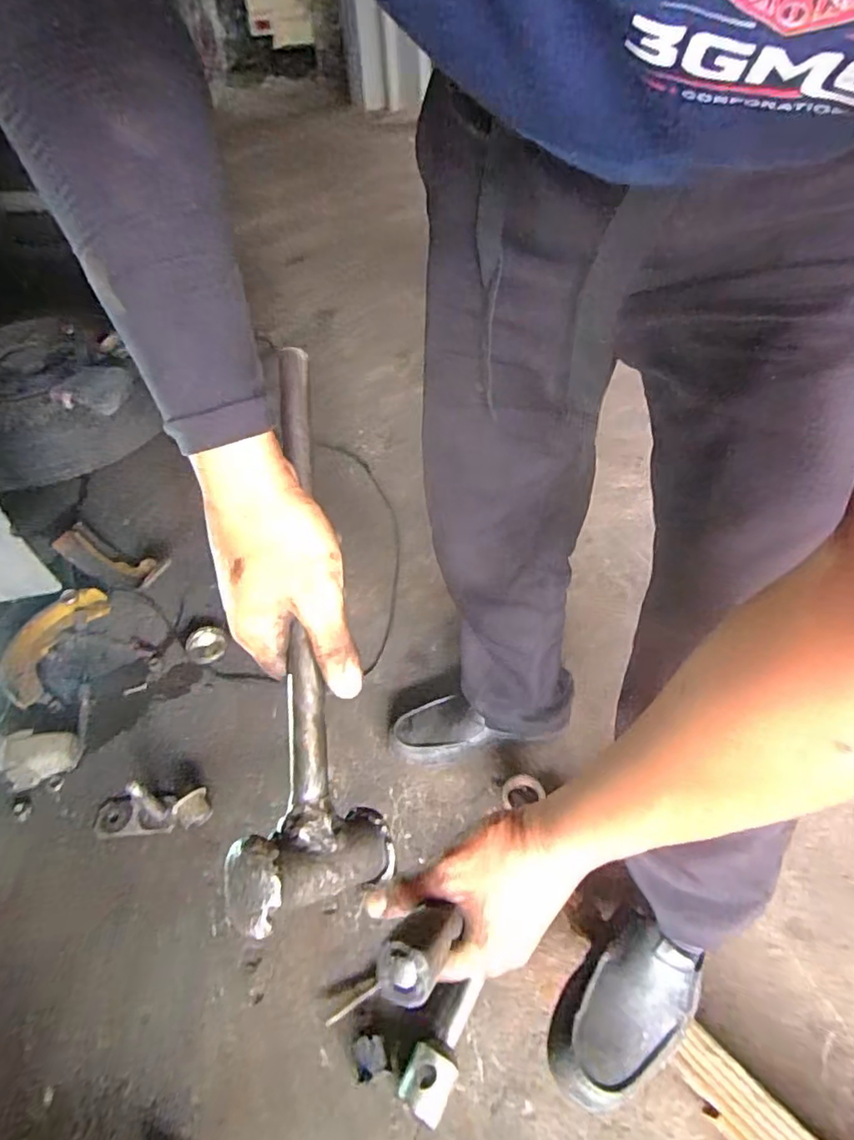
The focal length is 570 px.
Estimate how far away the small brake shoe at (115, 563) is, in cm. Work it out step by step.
Opposite edges: (56, 538), (158, 578)
Real size across the line of sight ≈ 23.5 cm
Apparent size = √((158 - 56)² + (578 - 538)²) = 110 px
Depth = focal length × real size / apparent size = 570 × 23.5 / 110 = 121.8 cm
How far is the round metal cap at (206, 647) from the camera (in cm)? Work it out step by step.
Opposite edges: (184, 644), (228, 644)
Real size across the line of sight ≈ 8.5 cm
Apparent size = 228 - 184 = 44 px
Depth = focal length × real size / apparent size = 570 × 8.5 / 44 = 110.1 cm
